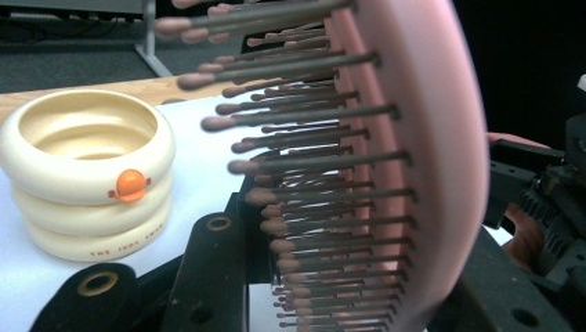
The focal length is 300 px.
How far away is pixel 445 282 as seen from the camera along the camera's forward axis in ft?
0.20

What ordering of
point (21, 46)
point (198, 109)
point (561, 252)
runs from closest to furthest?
point (561, 252)
point (198, 109)
point (21, 46)

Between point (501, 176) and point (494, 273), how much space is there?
13.5 cm

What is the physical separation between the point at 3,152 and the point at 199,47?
6.874 feet

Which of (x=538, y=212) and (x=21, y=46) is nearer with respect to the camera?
(x=538, y=212)

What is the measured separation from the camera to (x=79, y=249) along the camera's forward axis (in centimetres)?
20.7

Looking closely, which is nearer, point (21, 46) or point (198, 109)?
point (198, 109)

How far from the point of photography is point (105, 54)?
1.61m

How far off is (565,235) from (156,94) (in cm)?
47.5

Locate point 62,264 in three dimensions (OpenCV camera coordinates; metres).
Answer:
(-0.170, 0.073, 0.219)

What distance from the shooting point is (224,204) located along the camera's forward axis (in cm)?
30.8

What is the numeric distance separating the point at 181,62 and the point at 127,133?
5.763 ft

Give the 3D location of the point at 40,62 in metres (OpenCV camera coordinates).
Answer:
(-1.187, -0.486, 1.400)

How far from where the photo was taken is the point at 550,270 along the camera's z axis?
0.462ft

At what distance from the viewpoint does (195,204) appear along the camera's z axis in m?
0.30

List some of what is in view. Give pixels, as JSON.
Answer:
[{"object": "brush", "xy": [332, 172]}]

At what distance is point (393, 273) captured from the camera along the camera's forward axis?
0.217 ft

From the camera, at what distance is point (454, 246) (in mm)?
55
